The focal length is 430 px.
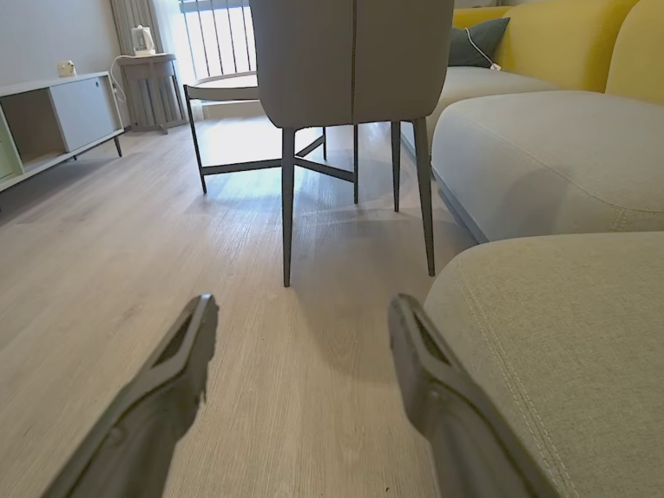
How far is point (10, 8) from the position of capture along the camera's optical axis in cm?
215.2

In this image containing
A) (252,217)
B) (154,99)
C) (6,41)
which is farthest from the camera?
(154,99)

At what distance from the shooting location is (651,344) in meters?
0.335

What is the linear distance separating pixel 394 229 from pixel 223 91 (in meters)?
0.766

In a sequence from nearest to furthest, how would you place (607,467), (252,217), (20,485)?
(607,467) → (20,485) → (252,217)

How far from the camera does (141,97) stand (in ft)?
10.375

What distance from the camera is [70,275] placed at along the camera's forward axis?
1278 mm

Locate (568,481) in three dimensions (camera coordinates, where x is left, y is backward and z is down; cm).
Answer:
(-14.7, -27.8, 14.5)

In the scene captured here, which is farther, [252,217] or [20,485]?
[252,217]

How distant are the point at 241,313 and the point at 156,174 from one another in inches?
57.30

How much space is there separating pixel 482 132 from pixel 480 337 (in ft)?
2.835

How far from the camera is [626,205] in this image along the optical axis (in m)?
0.654

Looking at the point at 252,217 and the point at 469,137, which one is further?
the point at 252,217

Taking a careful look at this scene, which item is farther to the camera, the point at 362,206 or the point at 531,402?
the point at 362,206

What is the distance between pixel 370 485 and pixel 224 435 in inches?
10.03

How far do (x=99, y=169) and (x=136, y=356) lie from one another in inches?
73.46

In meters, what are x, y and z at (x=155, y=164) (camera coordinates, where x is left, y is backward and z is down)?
(1.017, -2.385, -0.490)

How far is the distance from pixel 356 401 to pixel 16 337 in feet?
2.820

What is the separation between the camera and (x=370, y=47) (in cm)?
86.1

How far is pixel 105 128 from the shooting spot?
2.418 m

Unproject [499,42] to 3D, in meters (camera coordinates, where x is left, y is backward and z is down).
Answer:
(-0.845, -2.186, -1.050)

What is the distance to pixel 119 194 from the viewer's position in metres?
1.940

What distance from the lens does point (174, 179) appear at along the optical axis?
2.099 metres
